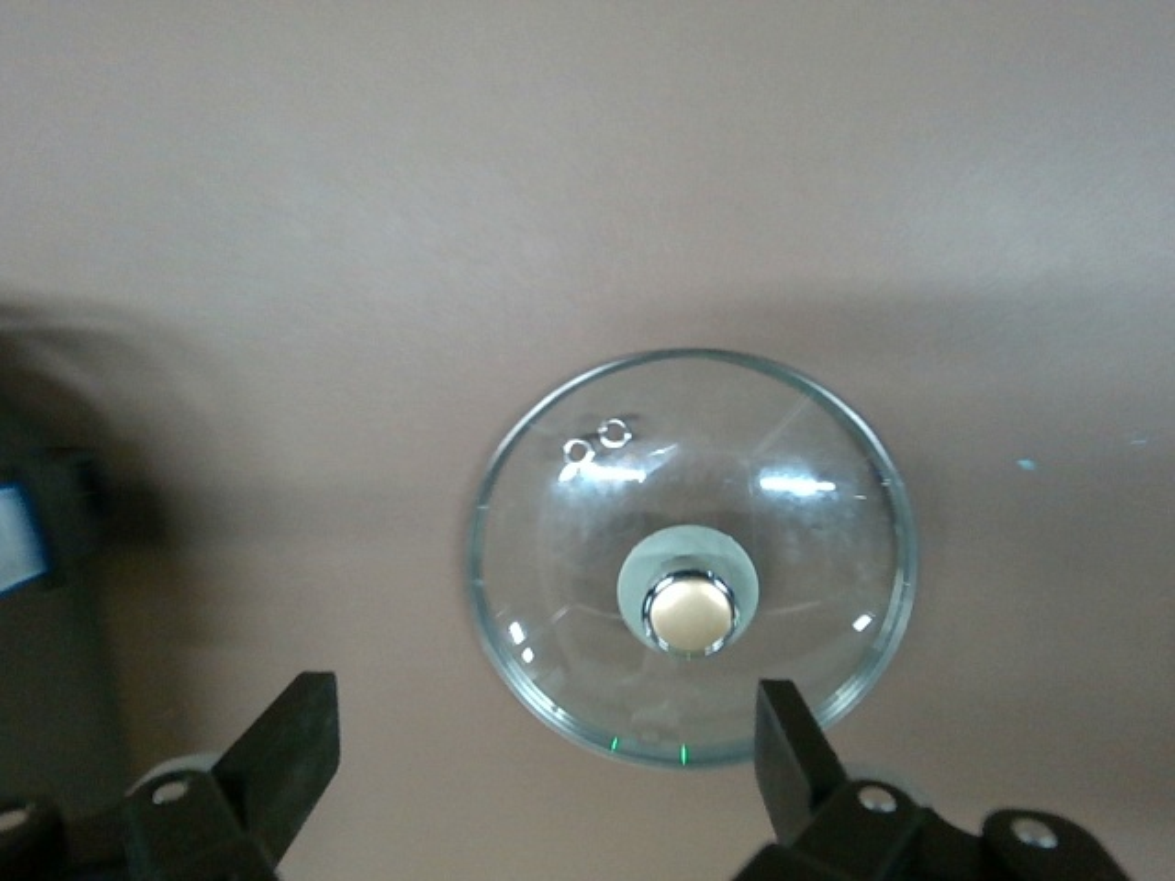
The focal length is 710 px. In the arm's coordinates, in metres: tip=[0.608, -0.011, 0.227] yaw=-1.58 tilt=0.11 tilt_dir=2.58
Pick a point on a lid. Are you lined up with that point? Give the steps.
Lid: pixel (551, 551)
Spot straight below the gripper: (598, 488)
Error right in the image ≈ -0.027 m
Error up in the image ≈ -0.036 m
Image right, in the arm's axes = (cos(yaw), sin(yaw)) = (cos(-1.58), sin(-1.58)) = (-0.009, -1.000)
Image up, in the arm's axes = (-sin(yaw), cos(yaw)) = (1.000, -0.009)
Move = error right * image right + error up * image up = -0.027 * (-0.009, -1.000) + (-0.036) * (1.000, -0.009) = (-0.036, 0.027) m
New position = tip + move = (0.608, -0.011) + (-0.036, 0.027) = (0.572, 0.016) m
Length of the move = sqrt((-0.036)^2 + 0.027^2) = 0.045 m
Lined up (within 0.02 m)? 0.045 >= 0.02, so no
